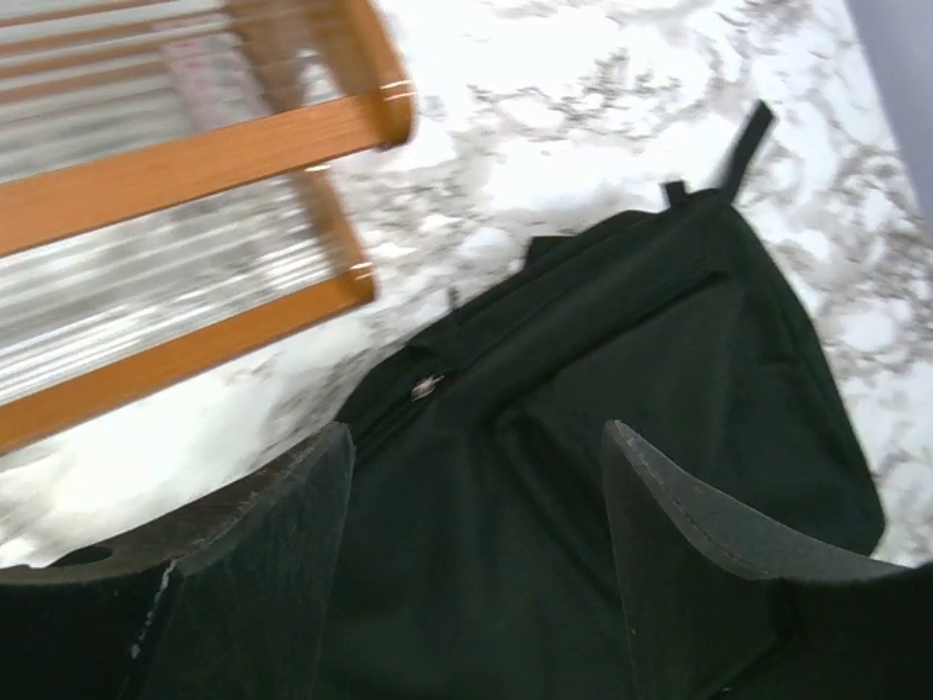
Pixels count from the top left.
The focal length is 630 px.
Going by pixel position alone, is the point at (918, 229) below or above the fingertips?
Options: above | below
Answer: above
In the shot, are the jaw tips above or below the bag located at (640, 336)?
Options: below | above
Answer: below
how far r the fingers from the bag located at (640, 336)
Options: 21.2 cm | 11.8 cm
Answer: 21.2 cm
